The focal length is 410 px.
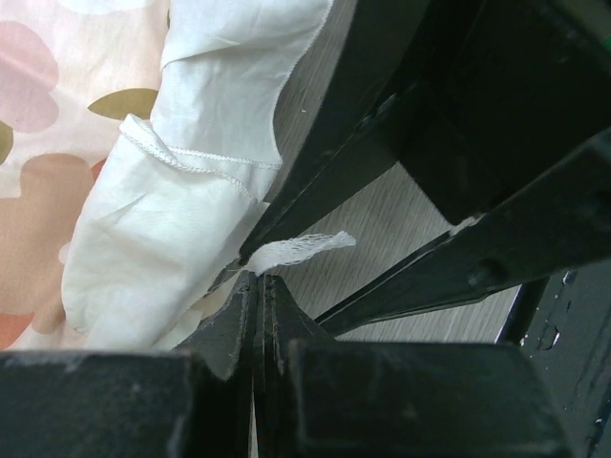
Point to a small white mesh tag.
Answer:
(301, 249)

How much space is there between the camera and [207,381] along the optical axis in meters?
0.04

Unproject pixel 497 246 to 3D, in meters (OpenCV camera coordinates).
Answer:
(0.046, 0.004, 0.104)

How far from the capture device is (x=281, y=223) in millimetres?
149

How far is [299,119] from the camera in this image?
0.913ft

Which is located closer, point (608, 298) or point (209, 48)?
point (209, 48)

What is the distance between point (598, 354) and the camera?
26.7 cm

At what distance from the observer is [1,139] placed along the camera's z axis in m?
0.15

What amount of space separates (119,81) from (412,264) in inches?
6.09

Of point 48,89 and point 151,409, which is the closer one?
point 151,409

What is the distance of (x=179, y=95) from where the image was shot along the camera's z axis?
17.7 centimetres

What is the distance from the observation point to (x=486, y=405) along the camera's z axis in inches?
1.29

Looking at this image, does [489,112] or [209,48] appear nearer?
[489,112]

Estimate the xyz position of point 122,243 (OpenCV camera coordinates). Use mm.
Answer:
(-62, 5, 134)

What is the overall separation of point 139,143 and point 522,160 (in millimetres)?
109

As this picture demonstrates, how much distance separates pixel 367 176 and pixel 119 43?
12.8 centimetres

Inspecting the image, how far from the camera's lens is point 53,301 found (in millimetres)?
152

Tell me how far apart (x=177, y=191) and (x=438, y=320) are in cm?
19.9
